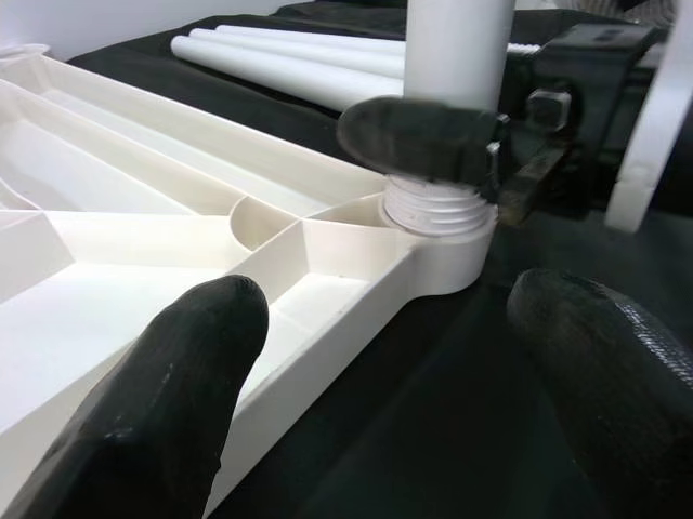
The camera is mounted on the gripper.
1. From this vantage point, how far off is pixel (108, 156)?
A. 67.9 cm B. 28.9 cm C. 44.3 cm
B
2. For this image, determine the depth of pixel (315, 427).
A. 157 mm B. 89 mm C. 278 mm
A
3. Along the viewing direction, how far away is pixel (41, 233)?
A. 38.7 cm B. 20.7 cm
B
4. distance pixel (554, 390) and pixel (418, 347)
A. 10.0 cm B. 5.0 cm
A
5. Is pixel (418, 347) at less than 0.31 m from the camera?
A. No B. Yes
B
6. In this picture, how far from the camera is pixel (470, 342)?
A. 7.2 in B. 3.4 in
A
